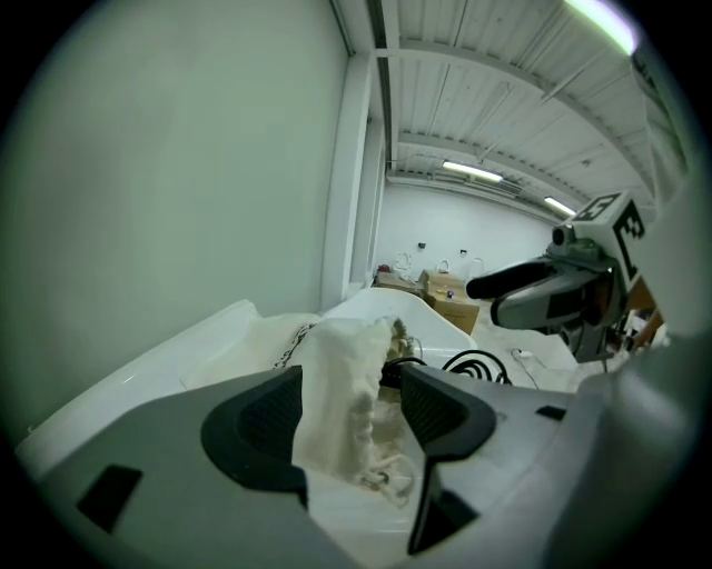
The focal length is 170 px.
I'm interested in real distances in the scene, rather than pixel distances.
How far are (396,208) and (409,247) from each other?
1.09m

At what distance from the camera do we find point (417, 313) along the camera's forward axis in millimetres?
1416

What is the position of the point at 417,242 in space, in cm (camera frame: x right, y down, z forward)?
(163.4, -111.4, 421.9)

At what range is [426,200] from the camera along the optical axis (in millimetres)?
3930

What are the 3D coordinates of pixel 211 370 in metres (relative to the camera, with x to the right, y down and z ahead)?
(-0.221, 0.132, 0.194)

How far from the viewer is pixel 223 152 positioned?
0.29 meters

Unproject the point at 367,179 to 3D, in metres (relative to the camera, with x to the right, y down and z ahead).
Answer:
(0.148, -1.325, 1.901)

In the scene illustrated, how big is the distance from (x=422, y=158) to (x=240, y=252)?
4.07m

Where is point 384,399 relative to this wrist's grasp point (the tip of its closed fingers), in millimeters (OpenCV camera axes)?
(30, 101, 89)

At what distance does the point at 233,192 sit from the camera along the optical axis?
14.20 inches

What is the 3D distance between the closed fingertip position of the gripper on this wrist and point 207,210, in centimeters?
46.7

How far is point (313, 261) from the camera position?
3.306 feet

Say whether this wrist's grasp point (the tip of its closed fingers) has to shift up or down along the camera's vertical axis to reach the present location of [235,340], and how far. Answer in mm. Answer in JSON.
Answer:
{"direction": "down", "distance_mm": 54}

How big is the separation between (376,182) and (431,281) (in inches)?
58.19

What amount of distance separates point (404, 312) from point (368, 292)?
0.41 m

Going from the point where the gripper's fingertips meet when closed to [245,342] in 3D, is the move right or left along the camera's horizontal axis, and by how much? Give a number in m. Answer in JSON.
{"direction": "left", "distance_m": 0.221}

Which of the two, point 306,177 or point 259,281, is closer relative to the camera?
point 259,281

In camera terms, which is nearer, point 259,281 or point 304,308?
point 259,281

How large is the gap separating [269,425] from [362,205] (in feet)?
7.24

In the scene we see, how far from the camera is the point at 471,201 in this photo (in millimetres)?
3695

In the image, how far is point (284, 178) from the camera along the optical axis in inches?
22.34

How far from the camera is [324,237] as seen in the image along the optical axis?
3.703ft

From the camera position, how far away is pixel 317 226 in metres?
0.99

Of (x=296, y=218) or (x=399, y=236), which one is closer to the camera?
(x=296, y=218)

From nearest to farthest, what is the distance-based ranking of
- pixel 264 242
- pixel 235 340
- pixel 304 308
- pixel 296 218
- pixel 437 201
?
1. pixel 235 340
2. pixel 264 242
3. pixel 296 218
4. pixel 304 308
5. pixel 437 201

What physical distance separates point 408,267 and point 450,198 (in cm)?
217.4

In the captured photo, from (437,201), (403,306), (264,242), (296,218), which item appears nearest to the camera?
(264,242)
